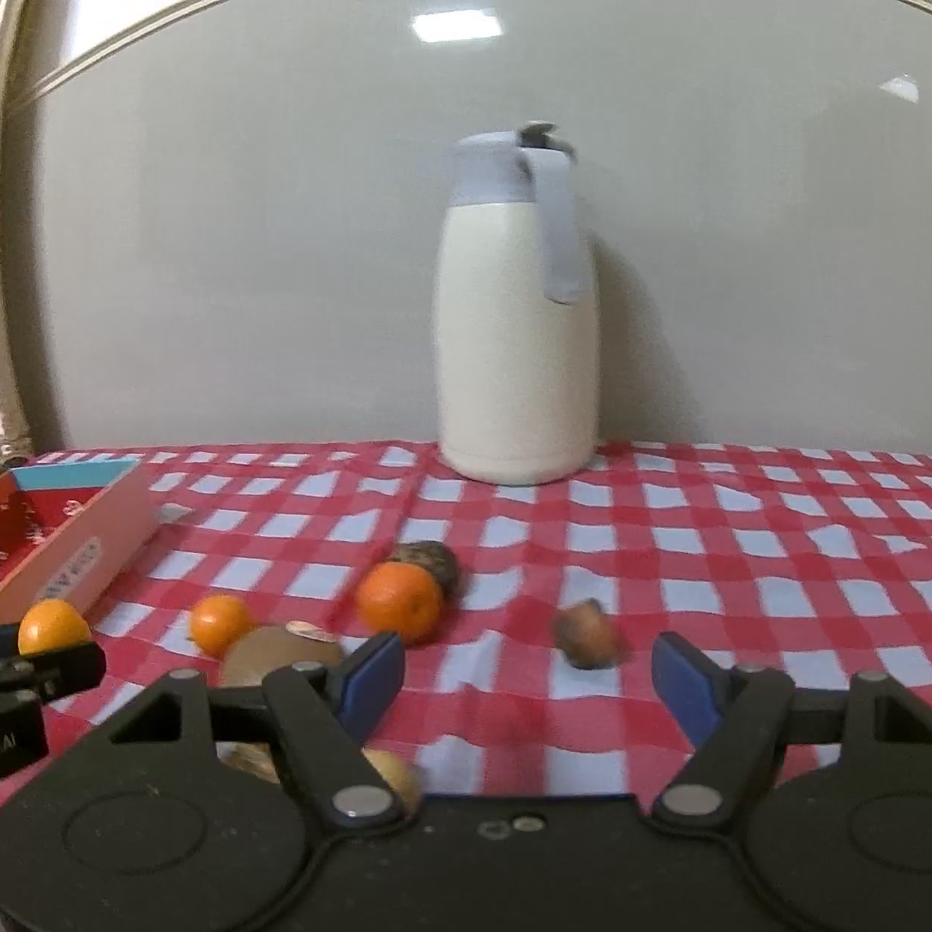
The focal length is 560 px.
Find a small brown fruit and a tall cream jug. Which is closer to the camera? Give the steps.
Small brown fruit: at (584, 636), depth ~ 23.2 cm
Tall cream jug: at (518, 316), depth ~ 36.9 cm
Comparison: 23.2 < 36.9
Closer: small brown fruit
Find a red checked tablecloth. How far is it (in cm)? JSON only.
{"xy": [845, 571], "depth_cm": 30.9}
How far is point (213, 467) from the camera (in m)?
0.467
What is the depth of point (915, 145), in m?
0.377
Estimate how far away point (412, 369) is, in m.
0.529
